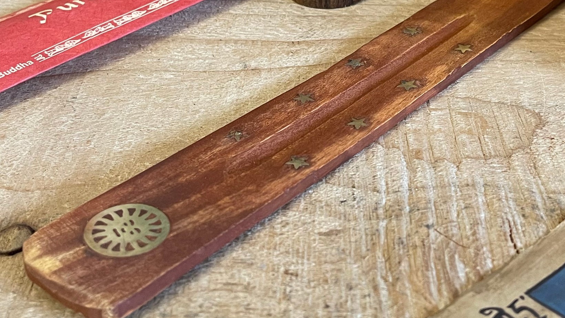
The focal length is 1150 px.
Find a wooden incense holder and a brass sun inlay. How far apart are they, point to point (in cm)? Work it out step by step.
Wooden incense holder: at (289, 139), depth ≈ 32.5 cm
Brass sun inlay: at (126, 230), depth ≈ 28.8 cm
Difference in the image plane ≈ 4.4 cm
Depth difference = 32.5 − 28.8 = 3.7 cm
Total distance = √(difference in the image plane² + depth difference²) = √(4.4² + 3.7²) = 5.7 cm
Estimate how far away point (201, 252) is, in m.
0.29
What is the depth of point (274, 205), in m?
0.30
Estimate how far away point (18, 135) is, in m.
0.34
